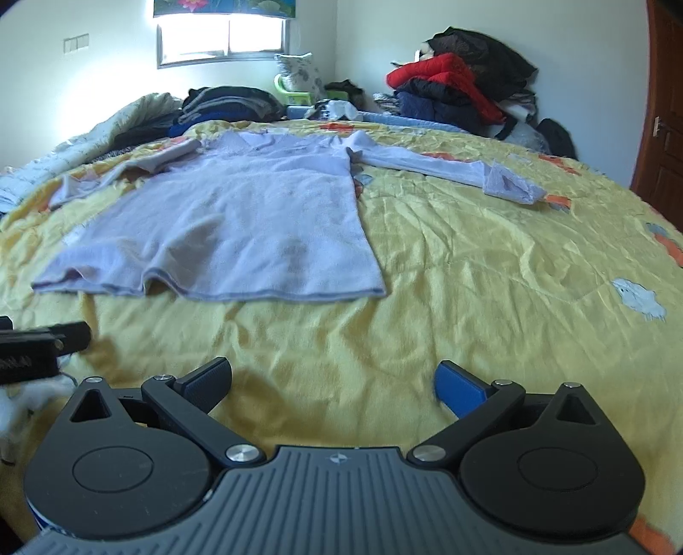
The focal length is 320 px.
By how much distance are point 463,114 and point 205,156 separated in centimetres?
143.6

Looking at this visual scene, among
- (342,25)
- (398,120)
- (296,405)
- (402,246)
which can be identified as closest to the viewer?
(296,405)

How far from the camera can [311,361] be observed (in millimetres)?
155

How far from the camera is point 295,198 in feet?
1.02

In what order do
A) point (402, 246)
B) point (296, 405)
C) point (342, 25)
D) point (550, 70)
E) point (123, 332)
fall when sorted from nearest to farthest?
1. point (296, 405)
2. point (123, 332)
3. point (402, 246)
4. point (550, 70)
5. point (342, 25)

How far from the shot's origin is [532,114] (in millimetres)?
1494

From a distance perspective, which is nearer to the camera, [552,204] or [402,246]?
[402,246]

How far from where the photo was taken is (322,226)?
0.27 meters

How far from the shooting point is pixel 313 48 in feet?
7.23

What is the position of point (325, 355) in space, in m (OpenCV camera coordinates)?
(-0.006, 0.034, 0.158)

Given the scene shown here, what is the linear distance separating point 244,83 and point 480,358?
253.6 centimetres

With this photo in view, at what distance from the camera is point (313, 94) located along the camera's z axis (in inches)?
78.74

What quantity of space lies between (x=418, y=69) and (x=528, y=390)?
6.064 feet

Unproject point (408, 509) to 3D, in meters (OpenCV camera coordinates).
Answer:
(0.012, 0.036, 0.042)

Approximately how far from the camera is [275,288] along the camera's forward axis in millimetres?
196

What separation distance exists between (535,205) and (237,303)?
0.37 m

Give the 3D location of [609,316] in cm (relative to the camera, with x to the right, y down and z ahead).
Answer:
(21.1, 2.2, 18.0)

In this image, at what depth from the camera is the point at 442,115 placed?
4.595 feet

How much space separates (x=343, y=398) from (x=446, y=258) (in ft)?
0.47

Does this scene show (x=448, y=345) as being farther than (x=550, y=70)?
No

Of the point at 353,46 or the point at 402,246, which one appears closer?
the point at 402,246

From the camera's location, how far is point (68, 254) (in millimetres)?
212

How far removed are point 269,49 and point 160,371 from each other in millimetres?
2699
